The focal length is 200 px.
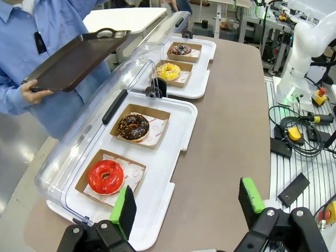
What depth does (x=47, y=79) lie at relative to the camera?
42.5 cm

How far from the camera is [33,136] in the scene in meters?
1.598

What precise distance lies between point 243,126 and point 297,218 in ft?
1.775

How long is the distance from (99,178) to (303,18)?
255.0cm

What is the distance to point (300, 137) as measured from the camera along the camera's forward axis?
0.686 metres

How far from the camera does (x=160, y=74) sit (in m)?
0.708

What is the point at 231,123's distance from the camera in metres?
0.595

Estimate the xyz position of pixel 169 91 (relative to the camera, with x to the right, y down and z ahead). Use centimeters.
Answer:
(0.5, -11.6, 65.2)

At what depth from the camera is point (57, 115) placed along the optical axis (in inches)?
22.63

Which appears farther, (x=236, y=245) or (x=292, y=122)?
(x=292, y=122)

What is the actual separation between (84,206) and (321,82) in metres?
2.724

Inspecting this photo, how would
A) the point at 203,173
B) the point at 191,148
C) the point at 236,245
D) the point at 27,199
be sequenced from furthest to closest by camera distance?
the point at 27,199
the point at 191,148
the point at 203,173
the point at 236,245

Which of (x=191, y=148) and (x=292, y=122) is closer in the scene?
(x=191, y=148)

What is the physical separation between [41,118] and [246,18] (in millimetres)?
2265

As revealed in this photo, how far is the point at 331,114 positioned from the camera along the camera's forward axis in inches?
29.63

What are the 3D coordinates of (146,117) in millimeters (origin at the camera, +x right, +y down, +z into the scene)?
(-66, -25, 600)

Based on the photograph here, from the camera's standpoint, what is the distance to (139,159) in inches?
20.08
